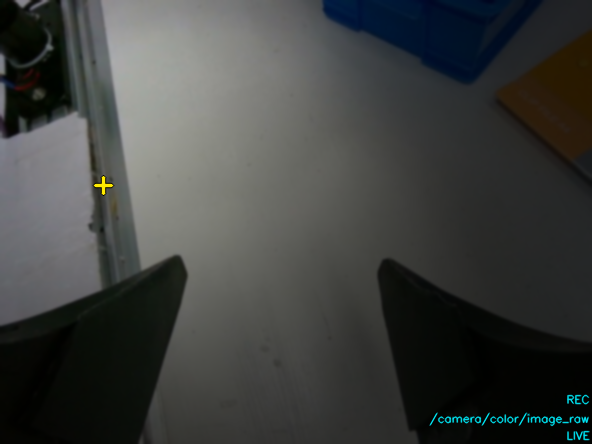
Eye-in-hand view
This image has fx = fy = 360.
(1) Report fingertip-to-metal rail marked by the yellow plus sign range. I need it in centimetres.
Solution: 34.4 centimeters
